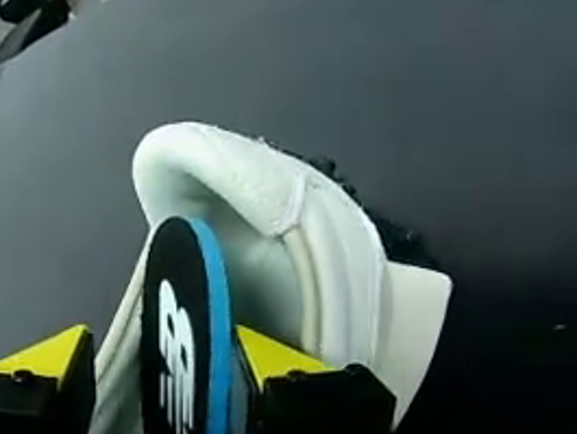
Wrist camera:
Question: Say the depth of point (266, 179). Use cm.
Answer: 10.9

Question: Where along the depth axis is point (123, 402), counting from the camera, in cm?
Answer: 12.9

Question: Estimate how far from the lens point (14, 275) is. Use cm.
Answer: 35.1

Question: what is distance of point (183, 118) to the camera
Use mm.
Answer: 311

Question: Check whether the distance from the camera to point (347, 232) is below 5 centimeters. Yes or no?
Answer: No

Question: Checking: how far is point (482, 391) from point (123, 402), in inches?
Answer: 5.0

